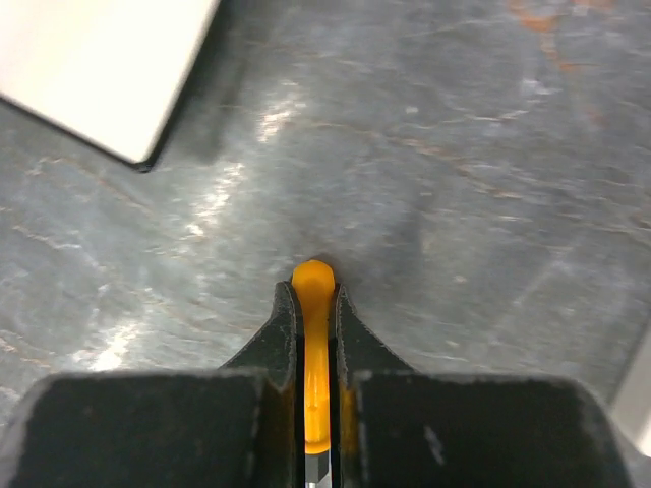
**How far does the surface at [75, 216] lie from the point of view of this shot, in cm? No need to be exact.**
16 centimeters.

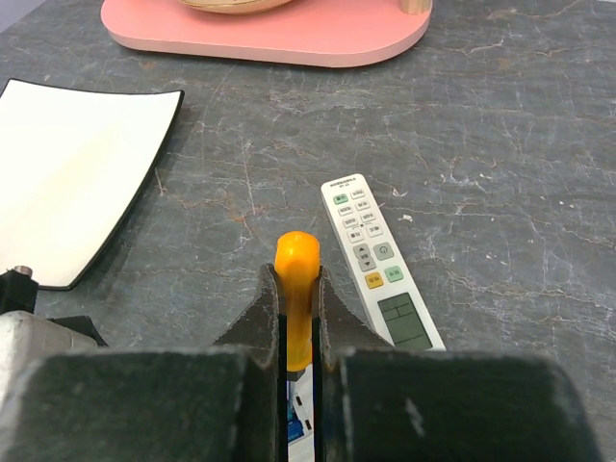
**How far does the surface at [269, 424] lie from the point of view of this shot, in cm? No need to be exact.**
6 centimeters.

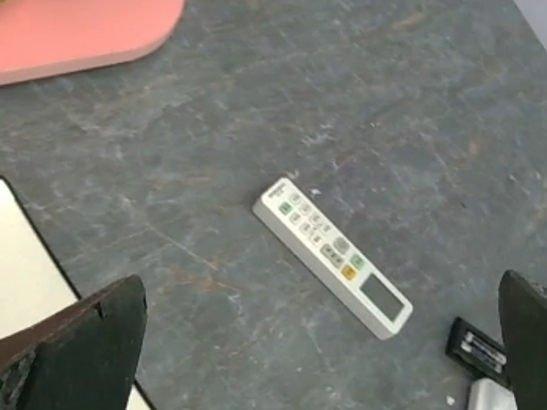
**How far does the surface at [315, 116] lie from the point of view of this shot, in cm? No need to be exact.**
57 centimeters.

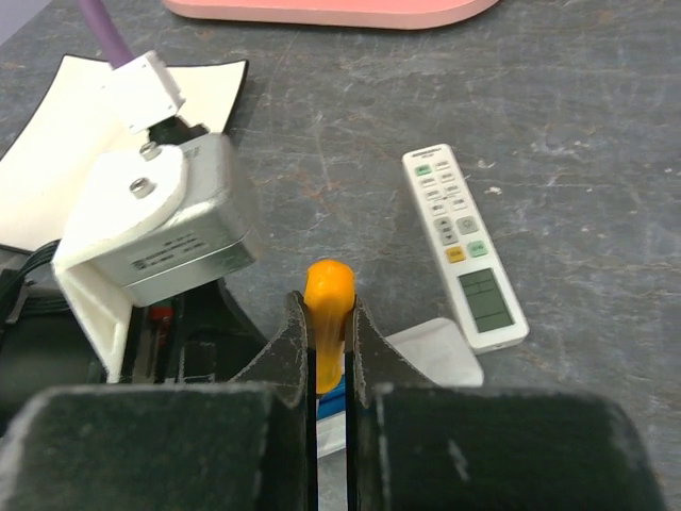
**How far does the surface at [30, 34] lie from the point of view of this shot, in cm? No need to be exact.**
50 centimeters.

